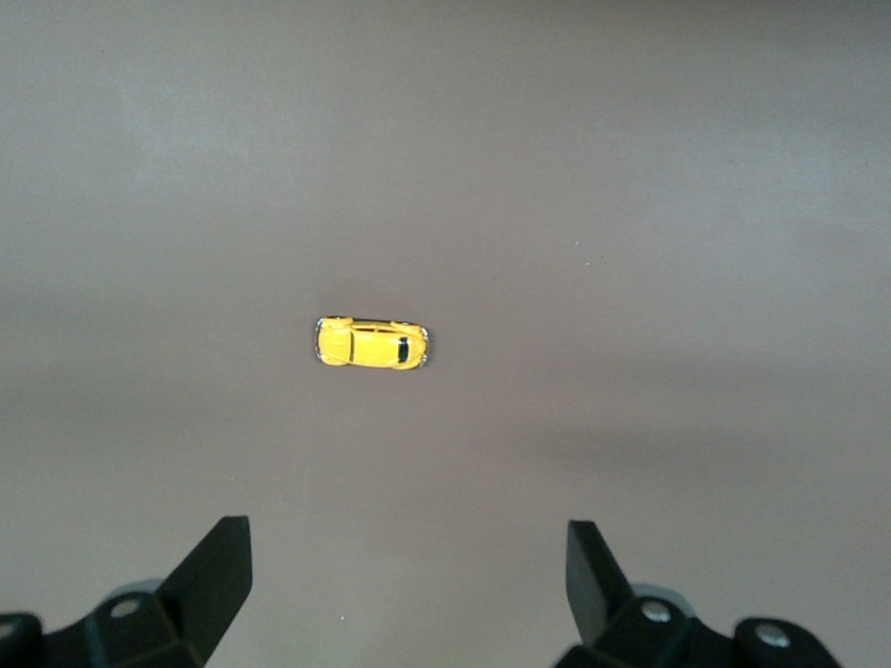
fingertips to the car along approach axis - 14 inches
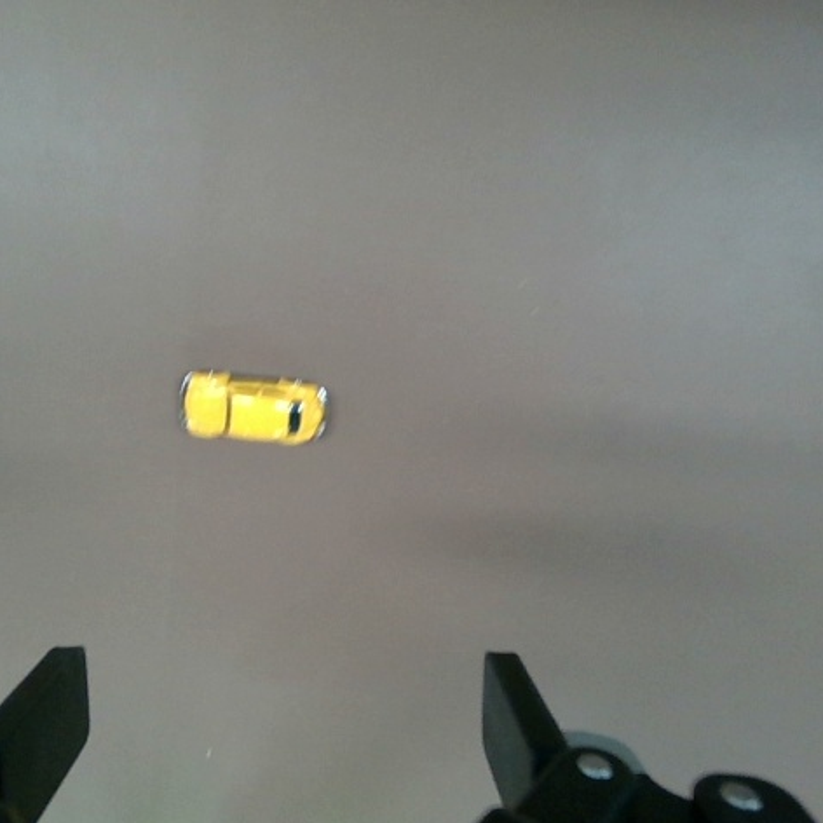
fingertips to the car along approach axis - 13 inches
